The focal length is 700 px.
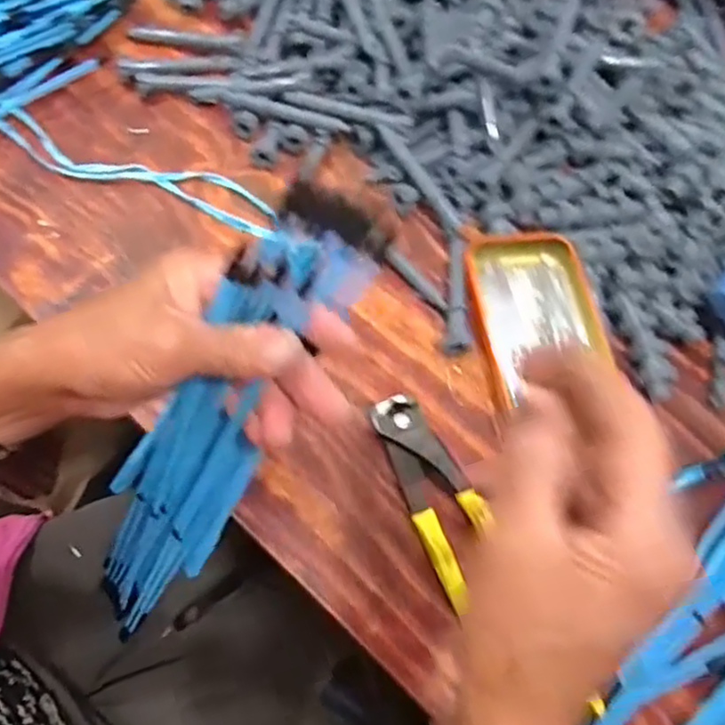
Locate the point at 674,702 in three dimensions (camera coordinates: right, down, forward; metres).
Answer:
(0.171, 0.197, 0.438)

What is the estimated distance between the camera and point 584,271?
537 millimetres

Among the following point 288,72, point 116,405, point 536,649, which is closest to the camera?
point 536,649

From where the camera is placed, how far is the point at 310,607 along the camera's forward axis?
0.623 m

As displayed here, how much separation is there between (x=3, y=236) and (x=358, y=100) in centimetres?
28.6

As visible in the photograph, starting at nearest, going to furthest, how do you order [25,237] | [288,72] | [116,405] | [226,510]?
[116,405]
[226,510]
[25,237]
[288,72]

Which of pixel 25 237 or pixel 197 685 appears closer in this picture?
pixel 25 237

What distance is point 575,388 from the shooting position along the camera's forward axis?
0.278 meters

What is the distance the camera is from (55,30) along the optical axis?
527 millimetres

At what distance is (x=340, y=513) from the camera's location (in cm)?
44.2

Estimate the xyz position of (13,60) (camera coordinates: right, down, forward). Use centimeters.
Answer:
(-27.2, -23.2, 51.2)

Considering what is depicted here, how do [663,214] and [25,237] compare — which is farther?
[663,214]

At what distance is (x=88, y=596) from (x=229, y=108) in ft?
1.379

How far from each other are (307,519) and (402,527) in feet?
0.192

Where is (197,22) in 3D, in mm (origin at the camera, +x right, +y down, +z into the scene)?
(-147, -286, 593)

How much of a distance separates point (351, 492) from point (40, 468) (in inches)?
24.91

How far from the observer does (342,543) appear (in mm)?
433

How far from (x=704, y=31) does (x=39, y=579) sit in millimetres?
732

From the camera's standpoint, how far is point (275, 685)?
56.8 cm

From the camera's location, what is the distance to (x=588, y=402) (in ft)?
0.906

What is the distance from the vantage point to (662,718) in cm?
43.4

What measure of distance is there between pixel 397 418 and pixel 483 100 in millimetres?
264

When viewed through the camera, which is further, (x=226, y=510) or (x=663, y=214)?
(x=663, y=214)
